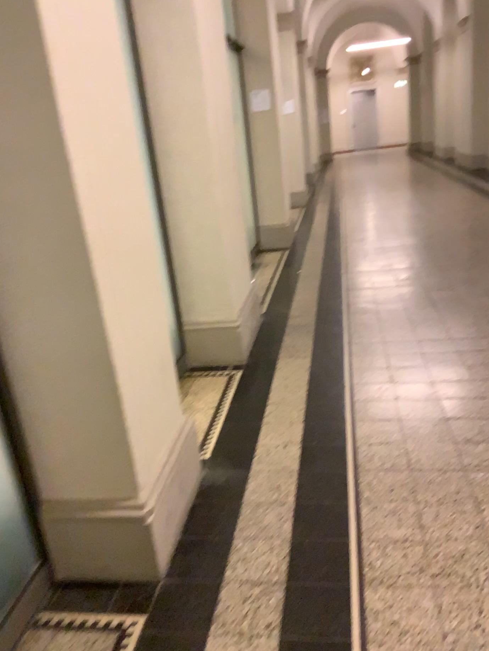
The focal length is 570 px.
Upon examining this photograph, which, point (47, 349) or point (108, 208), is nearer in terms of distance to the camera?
point (47, 349)

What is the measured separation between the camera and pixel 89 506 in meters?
1.79

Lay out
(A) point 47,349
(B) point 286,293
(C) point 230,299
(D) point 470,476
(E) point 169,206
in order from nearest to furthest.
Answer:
(A) point 47,349, (D) point 470,476, (E) point 169,206, (C) point 230,299, (B) point 286,293

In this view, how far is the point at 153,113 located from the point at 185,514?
2072mm

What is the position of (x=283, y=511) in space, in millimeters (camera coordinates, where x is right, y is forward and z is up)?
(148, 2130, -698)

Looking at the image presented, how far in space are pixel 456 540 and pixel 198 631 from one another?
88 centimetres

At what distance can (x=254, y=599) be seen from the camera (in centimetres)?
173

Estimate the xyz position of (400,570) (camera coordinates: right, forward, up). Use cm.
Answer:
(49, 179, -77)

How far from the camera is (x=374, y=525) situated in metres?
2.01

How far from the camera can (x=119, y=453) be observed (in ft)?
5.67

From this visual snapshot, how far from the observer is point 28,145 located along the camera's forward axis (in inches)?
56.7

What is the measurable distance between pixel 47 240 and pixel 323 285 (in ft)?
12.0

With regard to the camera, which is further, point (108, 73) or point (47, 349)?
point (108, 73)

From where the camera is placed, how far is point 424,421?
2.64 meters

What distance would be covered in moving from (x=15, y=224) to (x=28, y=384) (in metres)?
0.47

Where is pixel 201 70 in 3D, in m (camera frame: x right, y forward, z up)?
(-0.24, 3.15, 1.42)

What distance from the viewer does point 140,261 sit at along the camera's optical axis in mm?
1985

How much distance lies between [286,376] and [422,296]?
5.55 feet

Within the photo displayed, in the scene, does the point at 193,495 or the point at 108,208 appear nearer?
the point at 108,208

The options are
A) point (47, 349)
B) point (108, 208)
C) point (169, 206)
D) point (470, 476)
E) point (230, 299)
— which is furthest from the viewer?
point (230, 299)

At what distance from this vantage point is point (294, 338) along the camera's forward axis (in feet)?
12.7

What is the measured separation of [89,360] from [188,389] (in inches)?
64.2

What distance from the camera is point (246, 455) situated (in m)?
2.53
